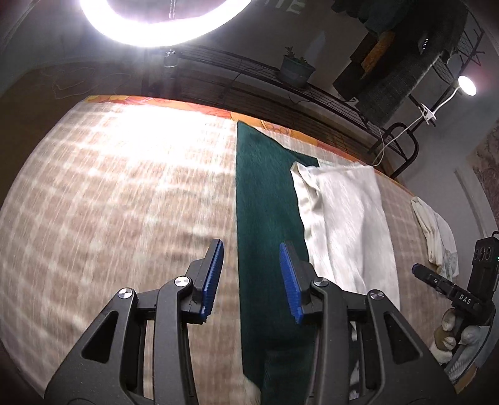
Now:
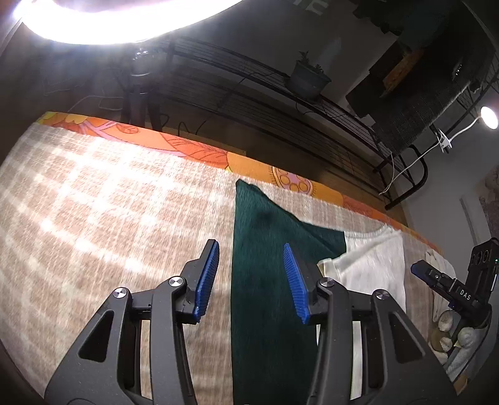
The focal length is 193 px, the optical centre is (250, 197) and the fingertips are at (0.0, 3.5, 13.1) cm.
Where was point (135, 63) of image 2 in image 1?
[166, 59]
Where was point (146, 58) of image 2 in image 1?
[173, 56]
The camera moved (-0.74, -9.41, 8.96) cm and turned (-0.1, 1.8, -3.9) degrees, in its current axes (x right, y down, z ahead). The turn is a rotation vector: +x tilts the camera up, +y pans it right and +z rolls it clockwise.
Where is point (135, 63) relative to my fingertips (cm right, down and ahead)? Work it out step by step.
Same point in image 1: (166, 59)
Lens distortion: too large to triangulate
Estimated depth ≈ 13.9 cm
Right of the camera ≈ -12.2 cm
Down from the camera ≈ -14.2 cm
From the fingertips = (right, down, depth) - fingertips = (-12.2, -14.2, 13.9) - (0.0, 3.5, 13.1) = (-12.2, -17.7, 0.8) cm
Would the fingertips close on that exact spot? no
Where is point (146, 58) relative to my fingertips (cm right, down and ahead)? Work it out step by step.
Same point in image 1: (173, 56)
Lens distortion: too large to triangulate
Estimated depth ≈ 14.1 cm
Right of the camera ≈ -11.0 cm
Down from the camera ≈ -14.7 cm
From the fingertips = (right, down, depth) - fingertips = (-11.0, -14.7, 14.1) - (0.0, 3.5, 13.1) = (-11.0, -18.2, 1.0) cm
Would the fingertips close on that exact spot? no
